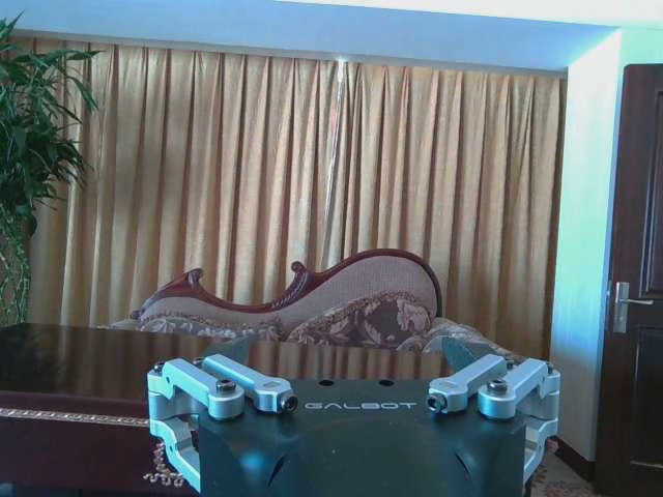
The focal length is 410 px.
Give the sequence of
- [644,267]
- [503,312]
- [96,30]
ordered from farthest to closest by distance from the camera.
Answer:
[503,312], [96,30], [644,267]

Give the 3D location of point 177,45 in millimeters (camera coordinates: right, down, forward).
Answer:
(-1015, -1401, 2729)

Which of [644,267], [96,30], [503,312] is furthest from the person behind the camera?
[503,312]

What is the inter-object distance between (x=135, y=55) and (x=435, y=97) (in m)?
2.10

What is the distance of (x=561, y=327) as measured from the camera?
2.31 metres

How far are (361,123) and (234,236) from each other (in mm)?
1178

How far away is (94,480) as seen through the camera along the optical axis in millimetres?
643

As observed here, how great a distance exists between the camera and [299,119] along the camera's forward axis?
2.79m

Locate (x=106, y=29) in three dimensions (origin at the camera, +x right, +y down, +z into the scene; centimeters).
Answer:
(-133.0, -133.6, 241.5)

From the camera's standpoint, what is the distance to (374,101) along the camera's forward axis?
282.8 cm

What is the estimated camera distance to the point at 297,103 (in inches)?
110.08

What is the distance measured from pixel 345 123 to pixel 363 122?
0.13m

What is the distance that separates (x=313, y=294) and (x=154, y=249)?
1.27 meters

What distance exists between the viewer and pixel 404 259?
2.26 meters

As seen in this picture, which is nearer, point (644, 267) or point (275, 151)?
point (644, 267)

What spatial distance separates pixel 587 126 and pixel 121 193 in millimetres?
2917

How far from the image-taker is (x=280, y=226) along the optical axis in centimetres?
279.2

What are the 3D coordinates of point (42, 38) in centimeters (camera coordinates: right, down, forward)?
(-191.8, -143.5, 271.2)

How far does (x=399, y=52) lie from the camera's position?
246.6cm

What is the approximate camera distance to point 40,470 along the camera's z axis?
0.65 meters

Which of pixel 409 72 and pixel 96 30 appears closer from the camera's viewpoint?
pixel 96 30

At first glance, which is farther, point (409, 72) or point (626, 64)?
point (409, 72)

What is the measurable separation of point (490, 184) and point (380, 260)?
1.15 meters
